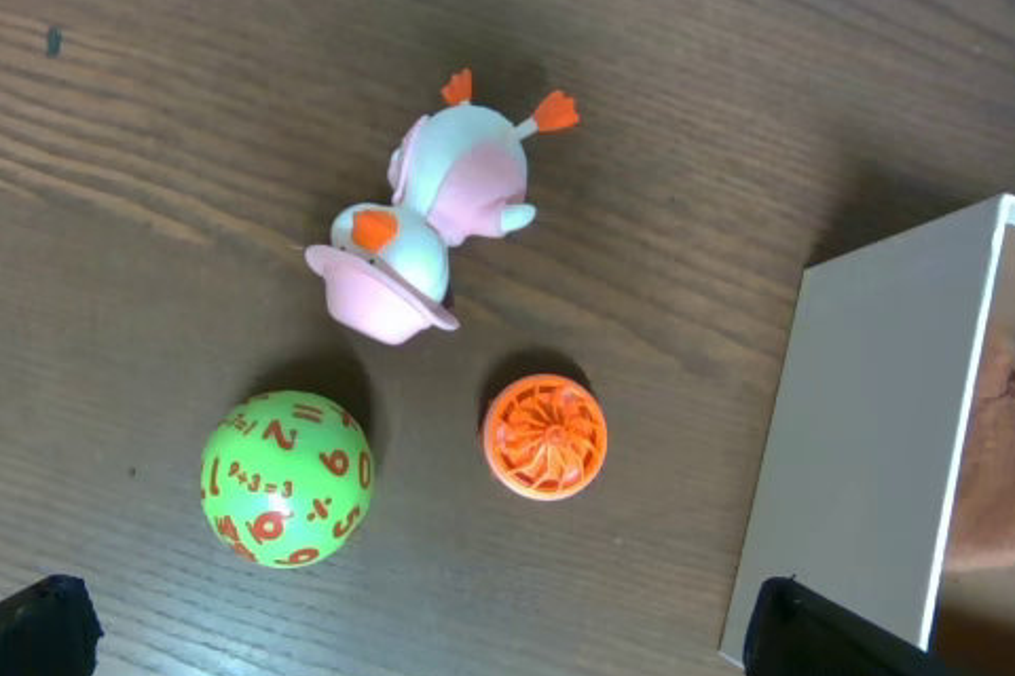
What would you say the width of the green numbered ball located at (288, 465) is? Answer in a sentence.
Edge to edge, the green numbered ball located at (288, 465) spans 6.0cm.
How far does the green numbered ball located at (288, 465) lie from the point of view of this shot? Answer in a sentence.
The green numbered ball located at (288, 465) sits 23.1cm from the camera.
